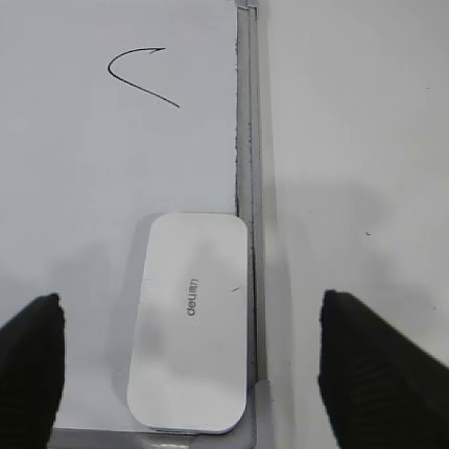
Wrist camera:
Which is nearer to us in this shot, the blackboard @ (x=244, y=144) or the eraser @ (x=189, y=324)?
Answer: Going with the eraser.
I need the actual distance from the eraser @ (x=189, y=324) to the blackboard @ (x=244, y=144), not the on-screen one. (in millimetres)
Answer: Approximately 173 millimetres.
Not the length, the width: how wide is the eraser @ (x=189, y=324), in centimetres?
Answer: About 6.1 centimetres, judging by the image.
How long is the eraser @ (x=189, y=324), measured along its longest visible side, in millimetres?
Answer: Around 130 millimetres, longest side.
